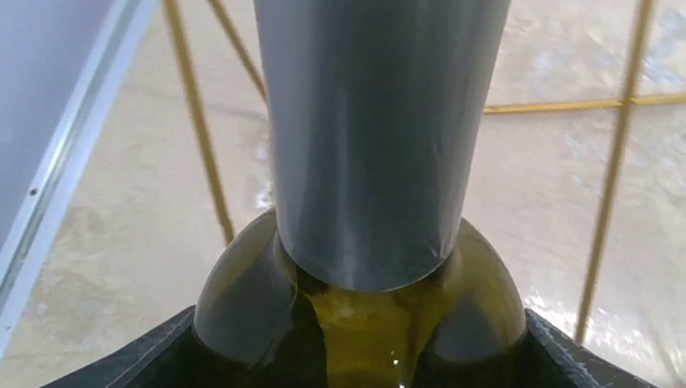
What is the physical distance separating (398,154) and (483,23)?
0.067ft

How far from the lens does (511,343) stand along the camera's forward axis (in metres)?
0.112

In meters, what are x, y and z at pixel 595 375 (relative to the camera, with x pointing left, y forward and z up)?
(-0.043, 0.091, -0.031)

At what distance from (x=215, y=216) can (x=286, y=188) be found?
0.292 m

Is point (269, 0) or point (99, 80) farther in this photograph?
point (99, 80)

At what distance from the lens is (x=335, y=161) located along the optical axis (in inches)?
3.14

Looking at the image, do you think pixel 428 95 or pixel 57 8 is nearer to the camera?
pixel 428 95

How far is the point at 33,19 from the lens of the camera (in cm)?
39.9

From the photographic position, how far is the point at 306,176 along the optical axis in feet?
0.276

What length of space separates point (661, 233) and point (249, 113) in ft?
0.915

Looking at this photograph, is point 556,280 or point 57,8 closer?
point 556,280

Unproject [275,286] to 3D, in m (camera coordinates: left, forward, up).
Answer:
(0.012, 0.101, -0.016)

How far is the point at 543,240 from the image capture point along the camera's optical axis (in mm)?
348

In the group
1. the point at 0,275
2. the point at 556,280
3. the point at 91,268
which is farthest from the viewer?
the point at 0,275

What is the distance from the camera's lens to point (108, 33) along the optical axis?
433 millimetres

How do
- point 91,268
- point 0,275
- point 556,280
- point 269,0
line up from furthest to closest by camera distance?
point 0,275 → point 91,268 → point 556,280 → point 269,0

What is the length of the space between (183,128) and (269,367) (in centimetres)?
31.4

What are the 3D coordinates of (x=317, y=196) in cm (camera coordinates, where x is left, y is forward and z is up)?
(0.3, 8.5, -0.1)

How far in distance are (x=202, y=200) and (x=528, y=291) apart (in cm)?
21.7

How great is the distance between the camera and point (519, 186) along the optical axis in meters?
0.357

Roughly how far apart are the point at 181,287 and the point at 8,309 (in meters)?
0.120

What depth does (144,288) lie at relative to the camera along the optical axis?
36.7 centimetres

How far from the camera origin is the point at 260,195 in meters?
0.372
